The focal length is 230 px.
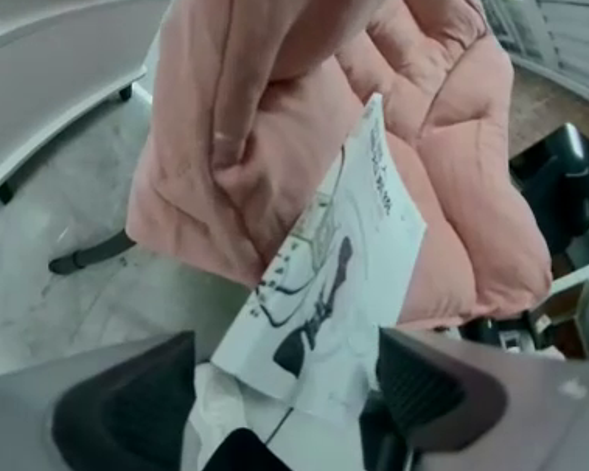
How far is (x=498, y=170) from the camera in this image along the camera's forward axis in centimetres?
34.9

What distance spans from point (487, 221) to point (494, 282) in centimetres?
9.4

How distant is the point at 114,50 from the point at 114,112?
16.5 centimetres

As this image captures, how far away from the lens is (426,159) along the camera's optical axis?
0.43 meters

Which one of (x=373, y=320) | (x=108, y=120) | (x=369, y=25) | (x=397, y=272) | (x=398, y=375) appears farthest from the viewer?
(x=108, y=120)

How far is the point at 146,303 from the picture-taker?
406 mm

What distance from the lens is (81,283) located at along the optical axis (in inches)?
12.70

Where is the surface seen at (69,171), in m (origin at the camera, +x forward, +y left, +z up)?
(0.338, 0.438, 0.118)

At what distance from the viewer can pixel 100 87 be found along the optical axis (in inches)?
13.39

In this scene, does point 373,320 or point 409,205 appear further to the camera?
point 409,205

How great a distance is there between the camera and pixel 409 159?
16.09 inches

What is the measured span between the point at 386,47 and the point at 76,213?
68.7 cm

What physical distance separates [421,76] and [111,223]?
71.8 centimetres

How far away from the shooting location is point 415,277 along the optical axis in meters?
0.25

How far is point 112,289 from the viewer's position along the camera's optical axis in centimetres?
36.2

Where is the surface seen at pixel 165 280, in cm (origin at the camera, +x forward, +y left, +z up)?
(44.8, 26.7, -9.7)

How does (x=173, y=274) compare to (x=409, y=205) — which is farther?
(x=173, y=274)

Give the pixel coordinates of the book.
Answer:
(342, 275)
